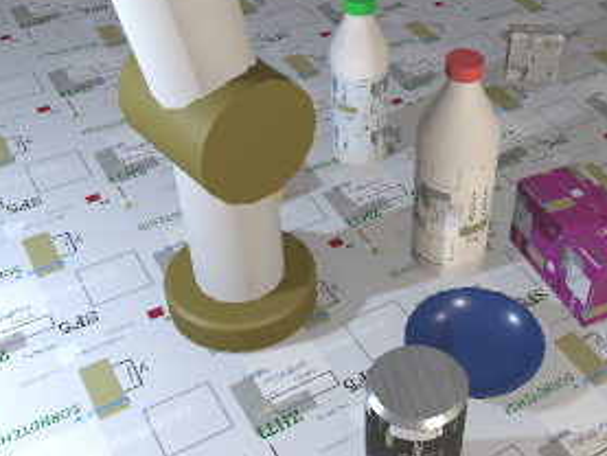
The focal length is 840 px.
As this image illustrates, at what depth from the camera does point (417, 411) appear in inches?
20.05

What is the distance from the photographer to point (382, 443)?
53.0cm

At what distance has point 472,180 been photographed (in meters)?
0.681

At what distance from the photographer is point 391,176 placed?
0.870 meters

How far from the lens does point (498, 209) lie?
0.824m

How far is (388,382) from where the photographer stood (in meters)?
0.527

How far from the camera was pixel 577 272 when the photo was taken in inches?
27.08
